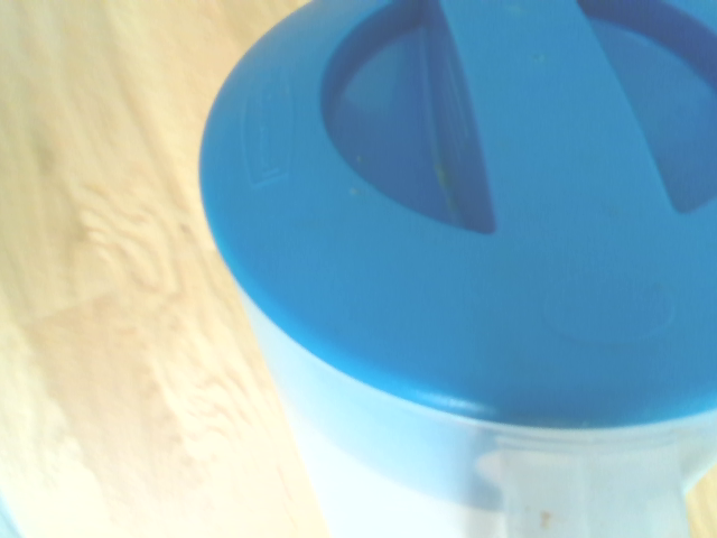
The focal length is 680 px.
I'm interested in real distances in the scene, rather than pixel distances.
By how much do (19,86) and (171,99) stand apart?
72 millimetres

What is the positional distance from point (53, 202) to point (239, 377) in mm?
131

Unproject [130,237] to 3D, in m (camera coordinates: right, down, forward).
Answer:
(-0.118, -0.014, 0.352)

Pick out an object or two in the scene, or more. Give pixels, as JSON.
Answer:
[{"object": "blue lid", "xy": [481, 202]}]

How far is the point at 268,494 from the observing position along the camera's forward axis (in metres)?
0.374

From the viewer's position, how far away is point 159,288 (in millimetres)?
357

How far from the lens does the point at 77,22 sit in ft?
1.092

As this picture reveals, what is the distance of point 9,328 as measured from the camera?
0.354 metres

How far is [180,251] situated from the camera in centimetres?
35.5

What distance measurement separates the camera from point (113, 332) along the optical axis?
0.359 meters

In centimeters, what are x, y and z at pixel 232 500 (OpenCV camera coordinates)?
(-6.9, 12.9, 37.2)

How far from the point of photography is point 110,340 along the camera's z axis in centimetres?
36.0

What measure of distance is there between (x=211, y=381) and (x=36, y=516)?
4.52 inches

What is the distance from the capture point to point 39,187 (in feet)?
1.129

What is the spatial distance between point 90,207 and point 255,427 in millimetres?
144
